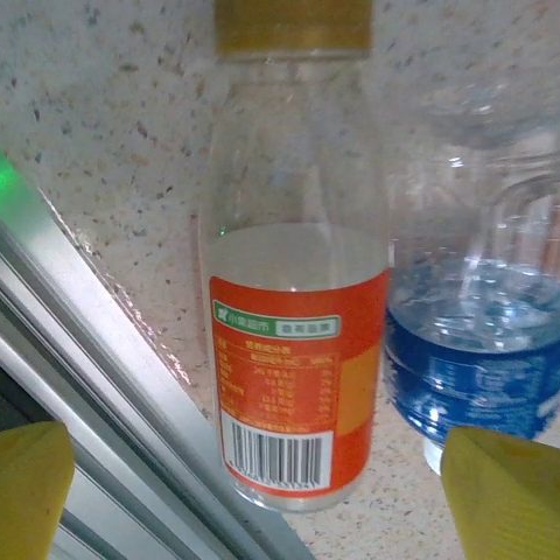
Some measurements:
From the camera's view, does putting your hand on the right side of the aluminium rail near (53, 293) and pushing move the aluminium rail near (53, 293) toward the orange-labelled bottle near (296, 351)?
Answer: No
If both were identical tools, which would look larger to this wrist camera, the aluminium rail near (53, 293) or the orange-labelled bottle near (296, 351)?
Answer: The orange-labelled bottle
Suppose the aluminium rail near (53, 293) stays put and the gripper edges left from the camera's view. Does the gap between them shrink?
Answer: Yes
